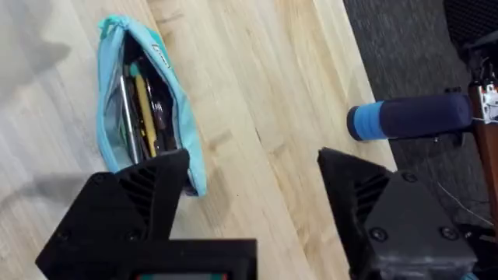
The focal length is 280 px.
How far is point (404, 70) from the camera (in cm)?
218.3
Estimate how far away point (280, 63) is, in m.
0.510
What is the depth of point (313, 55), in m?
0.551
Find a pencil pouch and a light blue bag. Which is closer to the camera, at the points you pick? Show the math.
Pencil pouch: at (135, 68), depth ≈ 35.1 cm
Light blue bag: at (118, 24), depth ≈ 29.7 cm
Compare the depths: 29.7 < 35.1
Answer: light blue bag
